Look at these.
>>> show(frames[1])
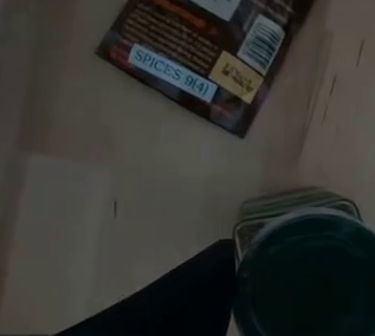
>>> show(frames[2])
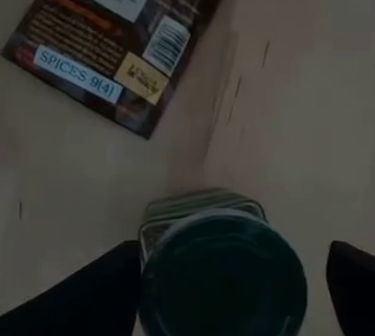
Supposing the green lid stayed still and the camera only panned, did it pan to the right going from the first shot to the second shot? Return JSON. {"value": "yes"}
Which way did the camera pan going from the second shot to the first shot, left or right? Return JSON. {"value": "left"}
